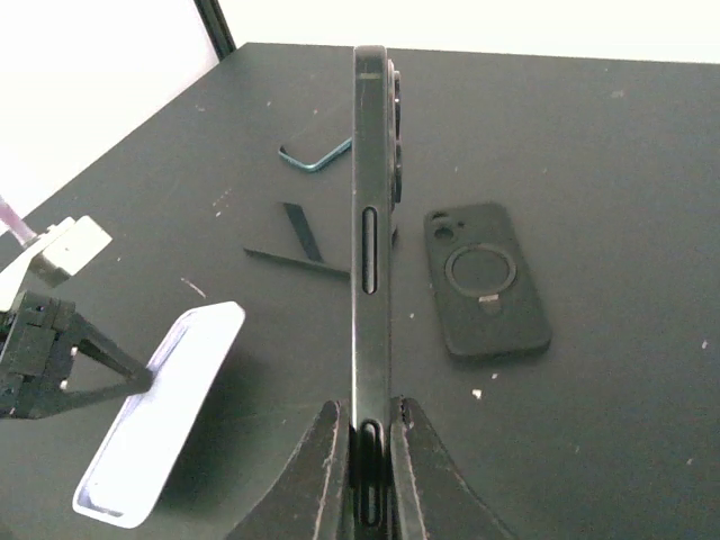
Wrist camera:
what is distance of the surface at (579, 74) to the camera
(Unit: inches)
20.5 inches.
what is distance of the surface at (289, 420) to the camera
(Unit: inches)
12.4 inches.
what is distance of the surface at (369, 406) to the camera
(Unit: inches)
3.2 inches.
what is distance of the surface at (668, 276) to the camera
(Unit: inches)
12.9 inches.
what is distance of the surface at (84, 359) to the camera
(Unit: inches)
15.3 inches.
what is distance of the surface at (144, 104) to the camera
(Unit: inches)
29.2 inches.
